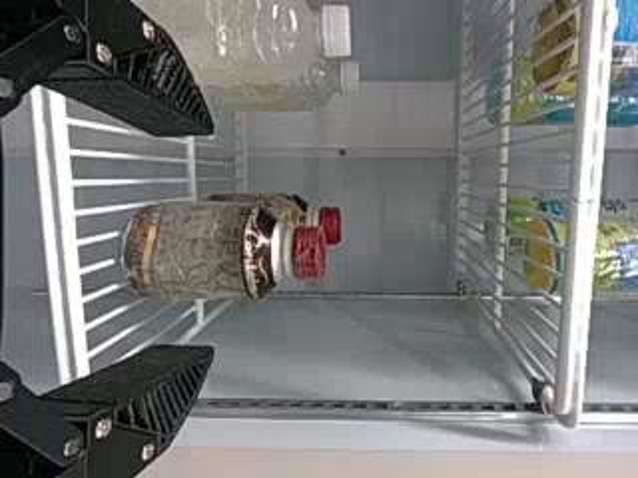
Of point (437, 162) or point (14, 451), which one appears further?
point (437, 162)

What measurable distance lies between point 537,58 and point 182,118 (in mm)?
240

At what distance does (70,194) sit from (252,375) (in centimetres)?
18.4

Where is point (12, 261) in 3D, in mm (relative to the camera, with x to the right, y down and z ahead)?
(-408, 31, 625)

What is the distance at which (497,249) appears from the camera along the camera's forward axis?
378 mm

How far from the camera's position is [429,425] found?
27.0cm

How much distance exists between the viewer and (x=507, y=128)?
36.1 cm

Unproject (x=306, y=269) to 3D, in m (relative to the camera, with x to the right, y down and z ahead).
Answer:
(-0.008, 0.021, 0.300)

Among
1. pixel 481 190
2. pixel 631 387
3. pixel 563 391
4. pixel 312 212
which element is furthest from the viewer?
pixel 481 190

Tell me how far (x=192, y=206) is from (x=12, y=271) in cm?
45.5

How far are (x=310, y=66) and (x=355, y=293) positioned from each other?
343mm

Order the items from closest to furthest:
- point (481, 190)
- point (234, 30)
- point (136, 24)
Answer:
point (136, 24) < point (234, 30) < point (481, 190)

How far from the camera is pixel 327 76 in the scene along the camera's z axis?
37.7 centimetres

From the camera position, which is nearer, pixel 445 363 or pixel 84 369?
pixel 84 369

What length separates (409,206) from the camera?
0.561 meters

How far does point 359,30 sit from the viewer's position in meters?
0.535

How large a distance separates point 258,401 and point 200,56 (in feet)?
0.744

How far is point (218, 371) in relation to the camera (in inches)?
14.16

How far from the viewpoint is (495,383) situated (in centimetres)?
31.5

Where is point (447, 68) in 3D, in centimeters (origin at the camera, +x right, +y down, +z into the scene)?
(16.1, -21.4, 52.6)

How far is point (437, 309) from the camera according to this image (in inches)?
19.46

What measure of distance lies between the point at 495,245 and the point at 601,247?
0.119 meters

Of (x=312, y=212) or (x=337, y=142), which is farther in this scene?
(x=337, y=142)
